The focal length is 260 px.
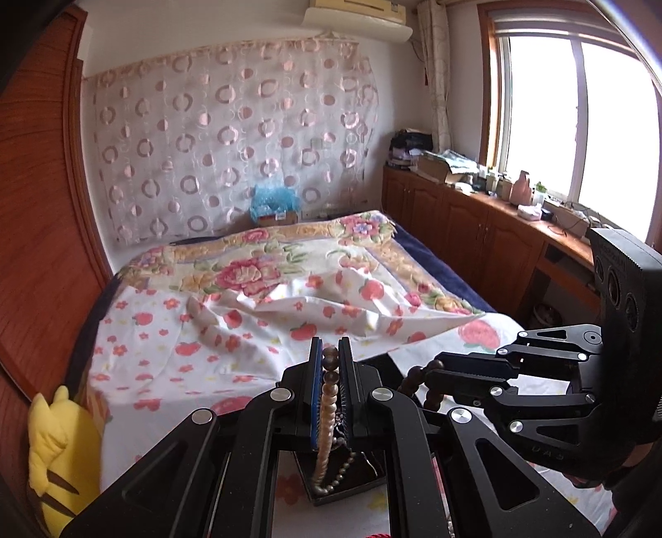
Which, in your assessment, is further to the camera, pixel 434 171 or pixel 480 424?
pixel 434 171

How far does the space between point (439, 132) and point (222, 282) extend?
1855mm

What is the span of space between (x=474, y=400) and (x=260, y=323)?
69.7 cm

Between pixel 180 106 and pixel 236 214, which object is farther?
pixel 236 214

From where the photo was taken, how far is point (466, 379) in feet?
0.412

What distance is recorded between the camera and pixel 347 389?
0.082 metres

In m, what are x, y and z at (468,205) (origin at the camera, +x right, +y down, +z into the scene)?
(0.826, -0.453, 1.319)

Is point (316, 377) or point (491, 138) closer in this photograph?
point (316, 377)

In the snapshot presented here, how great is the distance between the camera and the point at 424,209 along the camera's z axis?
170.3 centimetres

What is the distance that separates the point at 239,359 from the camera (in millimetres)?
569

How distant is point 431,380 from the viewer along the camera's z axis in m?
0.140

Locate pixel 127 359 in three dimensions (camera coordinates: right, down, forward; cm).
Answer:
(-55.3, 21.2, 50.6)

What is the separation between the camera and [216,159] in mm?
1531

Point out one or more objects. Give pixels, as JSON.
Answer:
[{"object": "white pearl necklace", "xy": [325, 418]}, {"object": "tray", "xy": [368, 482]}, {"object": "yellow plush toy", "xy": [54, 447]}, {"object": "thin dark chain", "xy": [346, 462]}]

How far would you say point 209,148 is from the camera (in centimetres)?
146.9

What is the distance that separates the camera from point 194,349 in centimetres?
62.6

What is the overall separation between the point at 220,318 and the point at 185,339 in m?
0.133

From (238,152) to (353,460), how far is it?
1.885 m
